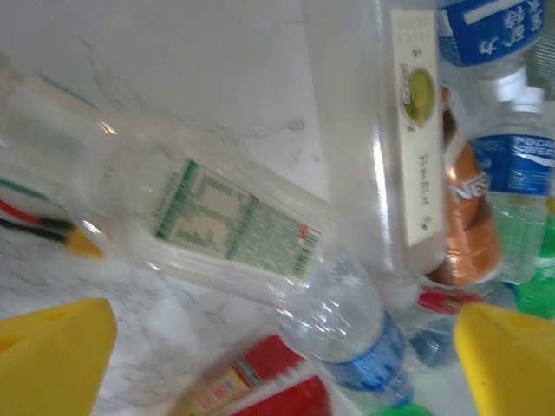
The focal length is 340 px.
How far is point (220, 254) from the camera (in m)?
0.130
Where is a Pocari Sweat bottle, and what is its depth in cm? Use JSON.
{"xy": [513, 146], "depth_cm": 26.5}
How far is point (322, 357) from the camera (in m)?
0.185
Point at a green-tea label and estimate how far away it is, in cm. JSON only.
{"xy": [203, 214], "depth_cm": 12.3}
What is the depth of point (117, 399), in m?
0.175
